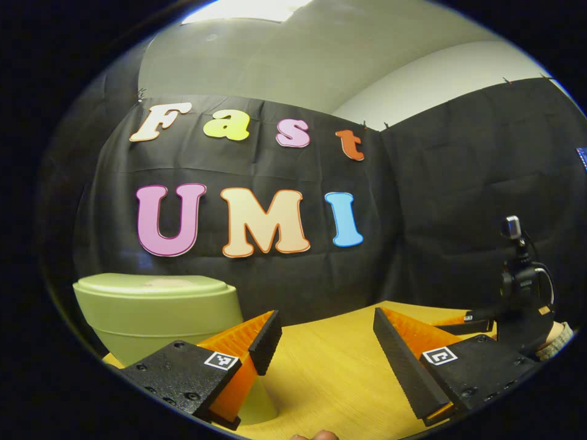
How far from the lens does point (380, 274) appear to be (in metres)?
0.865

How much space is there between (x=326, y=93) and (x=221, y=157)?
153.0 centimetres

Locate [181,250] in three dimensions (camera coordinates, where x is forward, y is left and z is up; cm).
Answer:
(60.7, 40.0, -11.5)

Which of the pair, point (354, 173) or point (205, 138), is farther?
point (354, 173)

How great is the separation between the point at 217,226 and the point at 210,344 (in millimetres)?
637

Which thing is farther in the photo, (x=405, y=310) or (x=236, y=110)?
(x=236, y=110)

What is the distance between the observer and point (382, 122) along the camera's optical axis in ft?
3.959

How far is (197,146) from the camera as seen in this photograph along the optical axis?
71.3 cm

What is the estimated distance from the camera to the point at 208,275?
0.623 meters

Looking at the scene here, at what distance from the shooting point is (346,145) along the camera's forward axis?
1014 mm

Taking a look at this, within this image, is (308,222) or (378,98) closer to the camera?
(308,222)

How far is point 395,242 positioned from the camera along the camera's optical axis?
3.106 ft

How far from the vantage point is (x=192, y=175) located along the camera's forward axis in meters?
0.682

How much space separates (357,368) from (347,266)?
552 mm

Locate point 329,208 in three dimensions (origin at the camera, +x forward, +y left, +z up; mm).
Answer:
(862, -162, 58)

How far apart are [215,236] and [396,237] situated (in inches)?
35.11

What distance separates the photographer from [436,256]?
74.0cm
